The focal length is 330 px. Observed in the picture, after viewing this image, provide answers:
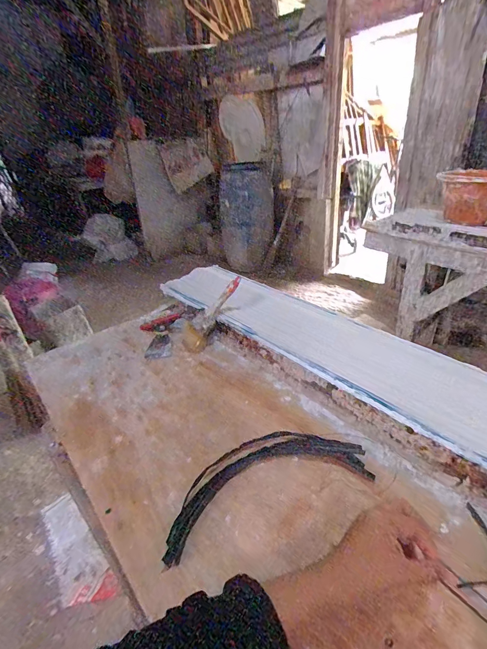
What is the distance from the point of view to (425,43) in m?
1.77

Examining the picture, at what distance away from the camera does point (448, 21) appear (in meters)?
1.65

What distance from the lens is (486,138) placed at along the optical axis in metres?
1.86

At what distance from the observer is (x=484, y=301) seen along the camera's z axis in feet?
6.68

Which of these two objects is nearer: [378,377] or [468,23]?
[378,377]

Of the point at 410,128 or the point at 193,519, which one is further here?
the point at 410,128

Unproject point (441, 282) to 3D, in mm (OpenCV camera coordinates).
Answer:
(789, -166, 1326)

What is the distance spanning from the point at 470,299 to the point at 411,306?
3.102 feet

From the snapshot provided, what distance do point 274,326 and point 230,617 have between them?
1.733ft

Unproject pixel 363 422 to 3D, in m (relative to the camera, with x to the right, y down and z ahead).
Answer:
(0.199, 0.163, 0.551)

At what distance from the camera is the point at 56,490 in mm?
1404

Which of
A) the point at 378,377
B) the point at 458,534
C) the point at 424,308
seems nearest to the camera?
the point at 458,534

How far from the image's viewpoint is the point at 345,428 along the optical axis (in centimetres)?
55.4

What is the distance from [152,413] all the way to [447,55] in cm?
229.0

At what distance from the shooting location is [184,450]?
538 mm

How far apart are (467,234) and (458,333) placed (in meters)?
1.14

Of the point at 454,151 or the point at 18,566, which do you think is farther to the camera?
the point at 454,151

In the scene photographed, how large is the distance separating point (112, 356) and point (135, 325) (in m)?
0.14

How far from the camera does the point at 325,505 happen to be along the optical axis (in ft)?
1.46

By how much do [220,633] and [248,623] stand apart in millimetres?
28

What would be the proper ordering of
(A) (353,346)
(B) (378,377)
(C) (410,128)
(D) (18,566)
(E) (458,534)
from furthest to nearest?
(C) (410,128) > (D) (18,566) > (A) (353,346) > (B) (378,377) > (E) (458,534)

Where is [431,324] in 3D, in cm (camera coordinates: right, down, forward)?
(118.7, 0.2, 209.7)

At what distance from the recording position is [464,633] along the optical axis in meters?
0.33
